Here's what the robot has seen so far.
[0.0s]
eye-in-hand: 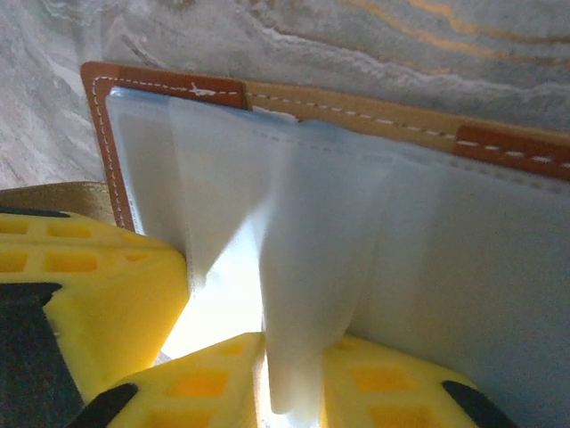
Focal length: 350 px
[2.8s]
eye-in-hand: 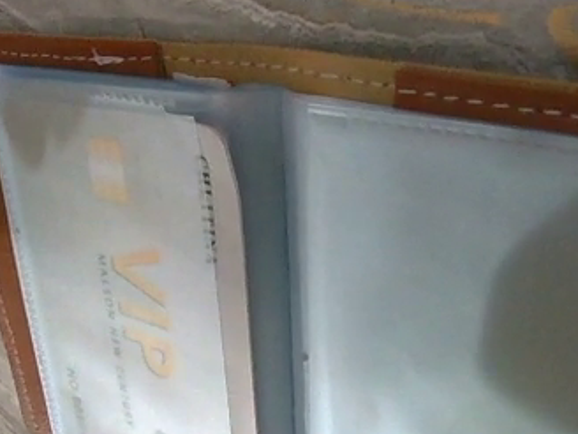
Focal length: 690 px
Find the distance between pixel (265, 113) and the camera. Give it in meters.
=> 0.10 m.
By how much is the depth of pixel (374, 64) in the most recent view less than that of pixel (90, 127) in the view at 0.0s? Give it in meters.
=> 0.03 m.
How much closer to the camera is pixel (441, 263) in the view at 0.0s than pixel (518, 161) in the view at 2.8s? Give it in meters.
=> 0.02 m.
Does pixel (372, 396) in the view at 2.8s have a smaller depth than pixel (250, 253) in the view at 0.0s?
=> No.
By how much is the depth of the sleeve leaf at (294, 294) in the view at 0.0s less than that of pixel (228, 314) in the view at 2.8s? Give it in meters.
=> 0.03 m.
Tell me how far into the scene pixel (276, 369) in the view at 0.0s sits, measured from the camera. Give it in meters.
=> 0.09 m.
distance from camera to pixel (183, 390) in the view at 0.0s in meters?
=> 0.07 m.
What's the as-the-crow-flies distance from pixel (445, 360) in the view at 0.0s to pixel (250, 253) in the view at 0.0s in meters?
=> 0.05 m.
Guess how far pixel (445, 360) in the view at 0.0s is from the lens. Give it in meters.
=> 0.07 m.
